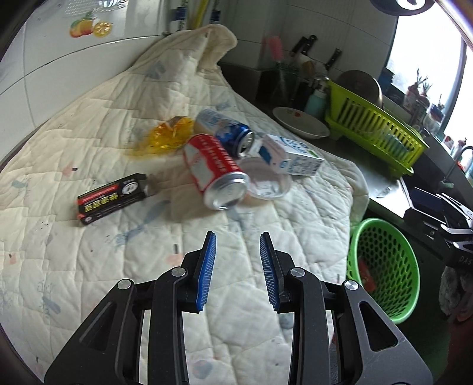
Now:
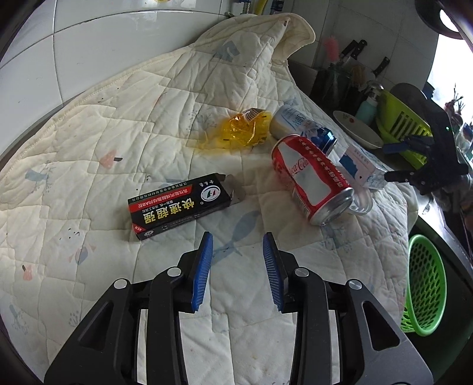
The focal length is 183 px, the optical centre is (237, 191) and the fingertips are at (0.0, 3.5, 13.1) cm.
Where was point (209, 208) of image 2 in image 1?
[127, 198]
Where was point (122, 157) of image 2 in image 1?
[77, 167]
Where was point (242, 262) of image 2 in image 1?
[148, 239]
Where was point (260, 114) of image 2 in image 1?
[182, 121]
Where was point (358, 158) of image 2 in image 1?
[272, 146]
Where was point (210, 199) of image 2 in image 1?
[128, 192]
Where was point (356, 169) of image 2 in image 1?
[270, 157]
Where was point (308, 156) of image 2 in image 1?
[203, 150]
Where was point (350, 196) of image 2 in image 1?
[240, 180]
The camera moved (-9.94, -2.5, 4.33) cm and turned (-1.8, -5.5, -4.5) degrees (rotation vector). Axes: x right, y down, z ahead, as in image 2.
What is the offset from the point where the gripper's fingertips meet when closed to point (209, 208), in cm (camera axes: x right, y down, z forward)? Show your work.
Same point in image 1: (127, 198)
Lens distortion: too large to triangulate
Depth ≈ 18.7 cm
Right of the camera = (x - centre x) · depth / focal length = (209 - 237) · 18.7 / 183 = -2.9 cm
Down from the camera = (y - centre y) · depth / focal length = (208 - 191) · 18.7 / 183 = 1.7 cm
Offset = (right, down, depth) - fingertips = (-2.9, 1.7, 18.7) - (0.0, 3.5, 13.1) = (-2.9, -1.8, 5.6) cm
Would closing now pinch that exact spot? no
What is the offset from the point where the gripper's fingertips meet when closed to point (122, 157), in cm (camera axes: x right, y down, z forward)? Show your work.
Same point in image 1: (77, 167)
Lens distortion: too large to triangulate
Depth ≈ 21.0 cm
Right of the camera ≈ -15.7 cm
Down from the camera ≈ -4.6 cm
Offset = (right, down, depth) - fingertips = (-15.7, -4.6, 21.0) - (0.0, 3.5, 13.1) = (-15.7, -8.1, 7.9) cm
Would closing now pinch that exact spot? no
